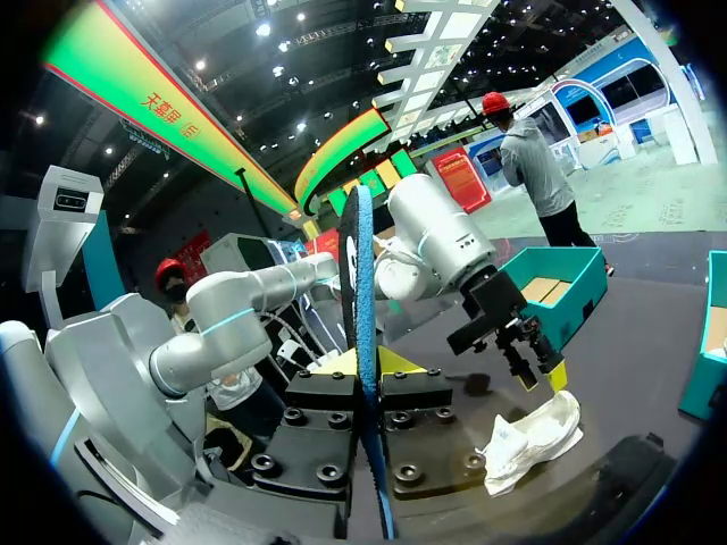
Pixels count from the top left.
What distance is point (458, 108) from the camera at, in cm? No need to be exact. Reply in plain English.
From where the picture was taken, point (458, 108) is about 737 cm away.
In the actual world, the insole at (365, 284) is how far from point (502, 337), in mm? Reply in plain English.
Going straight from the insole at (365, 284) to point (502, 337) covers 265 mm.
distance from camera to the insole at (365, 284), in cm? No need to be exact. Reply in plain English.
The distance from the camera to the insole at (365, 284) is 10 cm.
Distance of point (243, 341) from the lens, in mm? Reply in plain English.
From the viewpoint of this photo, point (243, 341) is 363 mm away.
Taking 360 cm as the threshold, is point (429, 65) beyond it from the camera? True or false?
True
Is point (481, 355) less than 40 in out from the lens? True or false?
True
